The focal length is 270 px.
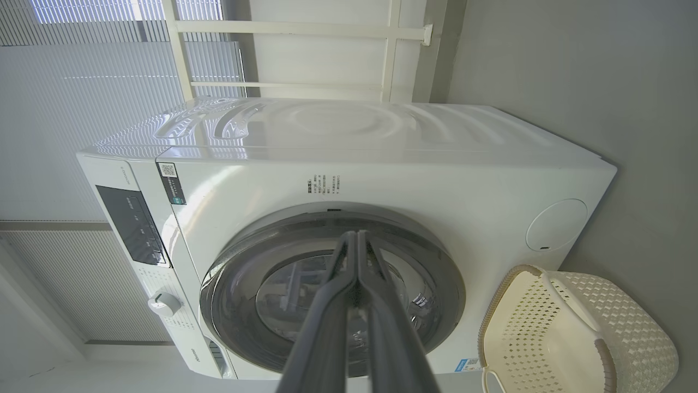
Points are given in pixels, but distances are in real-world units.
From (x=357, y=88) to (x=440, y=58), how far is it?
0.323 metres

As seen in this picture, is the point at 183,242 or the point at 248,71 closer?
the point at 183,242

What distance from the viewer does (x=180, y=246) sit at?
409mm

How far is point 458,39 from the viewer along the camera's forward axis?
2.955 ft

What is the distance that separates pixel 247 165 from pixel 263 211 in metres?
0.068

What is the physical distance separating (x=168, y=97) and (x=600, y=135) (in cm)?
137.9

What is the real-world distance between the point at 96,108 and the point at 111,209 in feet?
3.549

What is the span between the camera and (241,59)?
100.9cm

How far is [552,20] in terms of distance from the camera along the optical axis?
1.678 ft

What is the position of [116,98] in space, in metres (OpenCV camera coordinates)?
(-0.974, -0.413, 1.071)

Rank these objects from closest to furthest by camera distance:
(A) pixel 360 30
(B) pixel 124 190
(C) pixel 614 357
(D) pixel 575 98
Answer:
(C) pixel 614 357 < (B) pixel 124 190 < (D) pixel 575 98 < (A) pixel 360 30

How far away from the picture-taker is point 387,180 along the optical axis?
1.166 ft

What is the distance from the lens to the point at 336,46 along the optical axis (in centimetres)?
100.6

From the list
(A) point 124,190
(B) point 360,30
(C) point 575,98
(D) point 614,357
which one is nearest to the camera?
(D) point 614,357

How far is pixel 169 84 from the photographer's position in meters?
1.066

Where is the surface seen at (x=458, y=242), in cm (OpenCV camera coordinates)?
(16.6, 6.8, 40.6)

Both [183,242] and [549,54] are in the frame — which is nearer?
[183,242]

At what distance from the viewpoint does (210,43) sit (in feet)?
3.214

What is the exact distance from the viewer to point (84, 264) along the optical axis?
1.432 meters

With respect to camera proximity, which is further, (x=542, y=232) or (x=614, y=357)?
(x=542, y=232)

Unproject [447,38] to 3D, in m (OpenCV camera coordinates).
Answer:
(0.333, -0.543, 0.897)

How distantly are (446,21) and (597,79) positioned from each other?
1.982 ft

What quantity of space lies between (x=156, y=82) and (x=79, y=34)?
313mm
